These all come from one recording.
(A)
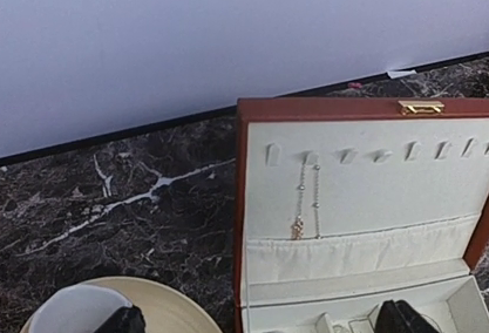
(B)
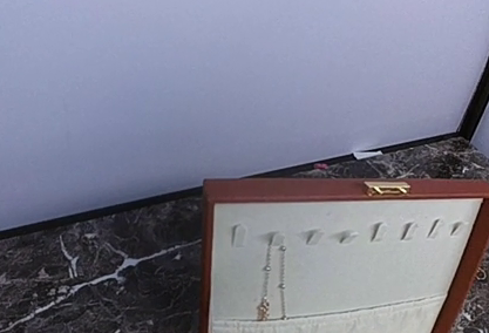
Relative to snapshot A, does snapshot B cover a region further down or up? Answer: up
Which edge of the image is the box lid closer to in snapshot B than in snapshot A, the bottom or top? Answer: bottom
